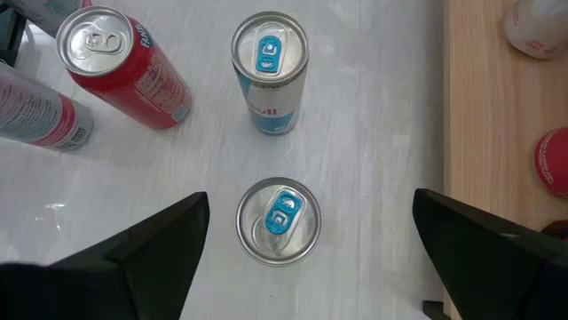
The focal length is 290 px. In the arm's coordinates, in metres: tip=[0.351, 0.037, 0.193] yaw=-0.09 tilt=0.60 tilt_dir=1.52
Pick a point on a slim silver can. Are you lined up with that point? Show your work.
Slim silver can: at (277, 220)
Spot straight below the gripper: (305, 218)
Error right in the picture ~ -0.017 m
Error up in the picture ~ -0.002 m
Picture right, in the arm's axes = (cos(yaw), sin(yaw)) = (cos(-0.09), sin(-0.09)) = (0.996, -0.090)
Picture up, in the arm's axes = (-sin(yaw), cos(yaw)) = (0.090, 0.996)
Move = error right * picture right + error up * picture up = -0.017 * (0.996, -0.090) + (-0.002) * (0.090, 0.996) = (-0.017, 0.000) m
New position = tip + move = (0.351, 0.037) + (-0.017, 0.000) = (0.334, 0.037) m
Length of the move = sqrt((-0.017)**2 + 0.000**2) = 0.017 m
Lined up (within 0.02 m)? 0.017 < 0.02, so yes
